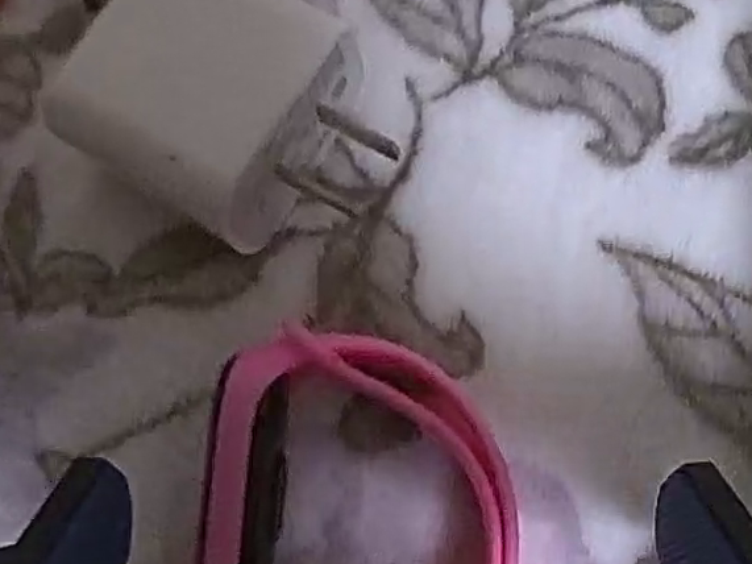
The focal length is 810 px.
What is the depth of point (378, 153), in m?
0.15
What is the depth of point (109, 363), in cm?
14.2
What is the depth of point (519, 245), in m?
0.14
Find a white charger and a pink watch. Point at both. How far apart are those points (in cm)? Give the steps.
White charger: pixel (207, 83), depth ≈ 12.5 cm
Pink watch: pixel (242, 481), depth ≈ 11.6 cm
Gap in the image plane ≈ 6.1 cm
Depth gap = 12.5 − 11.6 = 0.9 cm
Total distance = √(gap in the image plane² + depth gap²) = √(6.1² + 0.9²) = 6.2 cm
